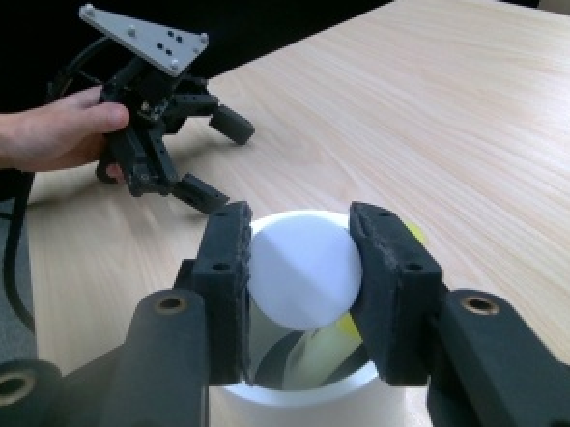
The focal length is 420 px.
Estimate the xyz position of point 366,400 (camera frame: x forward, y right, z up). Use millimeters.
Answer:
(134, 25, -59)

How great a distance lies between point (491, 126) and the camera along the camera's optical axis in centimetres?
36.1

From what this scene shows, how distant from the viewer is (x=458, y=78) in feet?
1.397

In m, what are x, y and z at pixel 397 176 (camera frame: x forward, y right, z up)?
(0.336, 0.088, 0.029)

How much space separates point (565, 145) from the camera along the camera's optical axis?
0.329 metres

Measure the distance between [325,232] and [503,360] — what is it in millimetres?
47

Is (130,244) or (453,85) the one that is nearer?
(130,244)

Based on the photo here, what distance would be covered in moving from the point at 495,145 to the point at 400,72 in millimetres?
155

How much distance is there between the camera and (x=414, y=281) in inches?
2.94

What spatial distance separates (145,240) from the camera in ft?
1.092

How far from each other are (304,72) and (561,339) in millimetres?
377

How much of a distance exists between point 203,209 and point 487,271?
0.667 feet

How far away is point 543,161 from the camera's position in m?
0.320

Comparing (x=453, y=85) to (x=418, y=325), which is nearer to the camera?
(x=418, y=325)

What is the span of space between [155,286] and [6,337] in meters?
1.108

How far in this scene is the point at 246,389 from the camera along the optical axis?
131 mm

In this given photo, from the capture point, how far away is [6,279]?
416 millimetres

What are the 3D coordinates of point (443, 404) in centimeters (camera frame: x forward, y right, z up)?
(7.0, 2.6, -3.1)

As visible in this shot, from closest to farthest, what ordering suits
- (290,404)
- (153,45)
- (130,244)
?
(290,404) → (153,45) → (130,244)

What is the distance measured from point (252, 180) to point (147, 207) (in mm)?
95

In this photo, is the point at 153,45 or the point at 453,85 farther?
the point at 453,85

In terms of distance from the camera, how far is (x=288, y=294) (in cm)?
9.5

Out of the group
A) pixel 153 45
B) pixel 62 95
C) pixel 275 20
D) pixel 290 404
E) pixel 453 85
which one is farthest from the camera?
pixel 275 20
